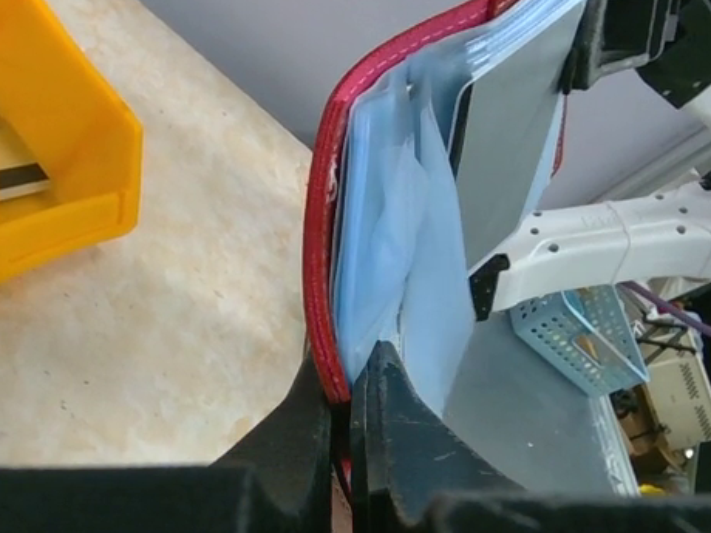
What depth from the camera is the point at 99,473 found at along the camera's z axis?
3.4cm

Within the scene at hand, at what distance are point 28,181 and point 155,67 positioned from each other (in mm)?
226

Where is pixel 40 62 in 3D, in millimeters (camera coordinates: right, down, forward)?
(-186, -121, 393)

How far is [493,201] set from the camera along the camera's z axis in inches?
7.79

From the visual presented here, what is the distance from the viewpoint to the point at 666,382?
295.4 cm

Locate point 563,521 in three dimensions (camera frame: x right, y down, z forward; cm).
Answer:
(1.0, 1.2, 3.2)

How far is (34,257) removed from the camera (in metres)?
0.344

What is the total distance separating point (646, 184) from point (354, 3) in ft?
1.357

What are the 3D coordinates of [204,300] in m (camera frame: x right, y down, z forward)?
(-0.107, 0.024, 0.476)

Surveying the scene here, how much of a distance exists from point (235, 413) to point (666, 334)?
10.159ft

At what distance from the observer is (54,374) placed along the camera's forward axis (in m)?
0.355

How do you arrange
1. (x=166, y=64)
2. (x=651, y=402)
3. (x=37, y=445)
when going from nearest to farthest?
(x=37, y=445)
(x=166, y=64)
(x=651, y=402)

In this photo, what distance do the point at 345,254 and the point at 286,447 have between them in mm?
40

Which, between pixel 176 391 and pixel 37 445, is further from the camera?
pixel 176 391

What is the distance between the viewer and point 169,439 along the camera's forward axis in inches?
15.26

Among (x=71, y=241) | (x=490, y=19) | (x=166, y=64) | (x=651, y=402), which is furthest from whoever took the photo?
(x=651, y=402)

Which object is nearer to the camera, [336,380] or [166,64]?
[336,380]

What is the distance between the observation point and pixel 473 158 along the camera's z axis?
6.89 inches

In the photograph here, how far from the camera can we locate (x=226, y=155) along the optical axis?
60.1 centimetres

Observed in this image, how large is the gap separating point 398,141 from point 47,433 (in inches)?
11.18

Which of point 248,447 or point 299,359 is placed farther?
point 299,359

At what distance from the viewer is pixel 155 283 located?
448 mm

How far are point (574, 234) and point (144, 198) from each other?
1.034 ft
